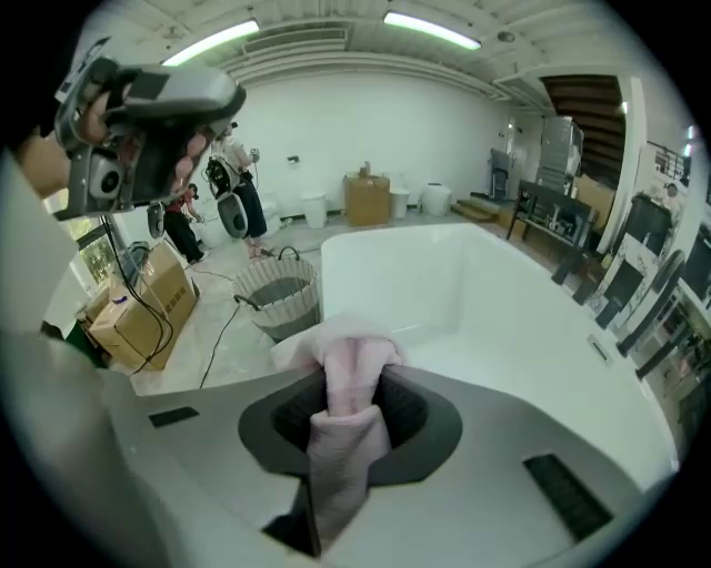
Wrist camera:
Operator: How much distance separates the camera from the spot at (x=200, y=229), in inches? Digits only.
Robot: 84
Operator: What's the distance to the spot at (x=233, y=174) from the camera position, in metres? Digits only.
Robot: 1.18
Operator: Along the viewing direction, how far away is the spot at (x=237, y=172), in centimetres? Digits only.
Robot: 120
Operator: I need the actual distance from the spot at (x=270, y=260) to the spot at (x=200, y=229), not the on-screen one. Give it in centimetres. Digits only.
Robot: 253
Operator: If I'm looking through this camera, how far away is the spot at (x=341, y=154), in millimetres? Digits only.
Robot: 2439
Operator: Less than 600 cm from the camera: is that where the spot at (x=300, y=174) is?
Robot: yes
